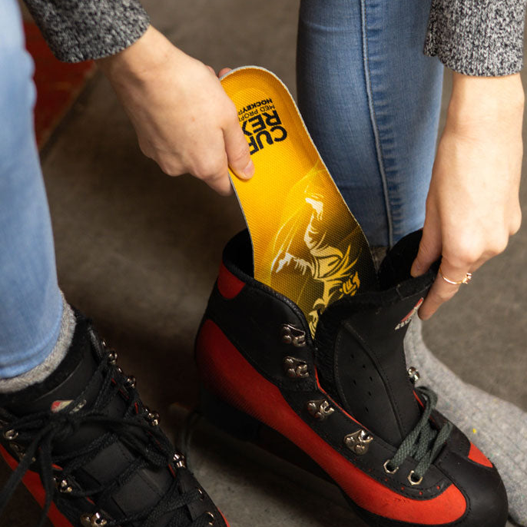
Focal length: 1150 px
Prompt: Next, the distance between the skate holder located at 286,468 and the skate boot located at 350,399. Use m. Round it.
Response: approximately 0.10 m

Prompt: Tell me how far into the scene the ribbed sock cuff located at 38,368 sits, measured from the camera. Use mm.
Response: approximately 718 mm

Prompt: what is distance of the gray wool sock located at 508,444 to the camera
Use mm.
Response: approximately 873 mm

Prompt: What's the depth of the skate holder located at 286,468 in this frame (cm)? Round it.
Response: approximately 85 cm

